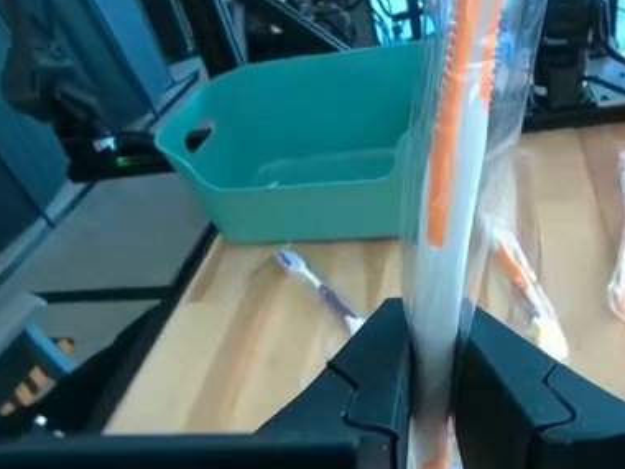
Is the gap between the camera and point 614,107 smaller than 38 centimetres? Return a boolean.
false
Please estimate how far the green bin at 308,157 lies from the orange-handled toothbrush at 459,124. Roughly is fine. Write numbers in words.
fifty-five centimetres
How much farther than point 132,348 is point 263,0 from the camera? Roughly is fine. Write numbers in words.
eight centimetres
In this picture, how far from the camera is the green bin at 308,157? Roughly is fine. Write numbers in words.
sixty-three centimetres
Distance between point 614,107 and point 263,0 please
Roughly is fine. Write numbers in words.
thirty-eight centimetres
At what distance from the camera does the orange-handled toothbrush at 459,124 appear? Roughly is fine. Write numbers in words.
eight centimetres
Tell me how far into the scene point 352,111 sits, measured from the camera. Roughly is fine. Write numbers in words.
fifty-eight centimetres
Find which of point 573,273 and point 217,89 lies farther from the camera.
point 217,89
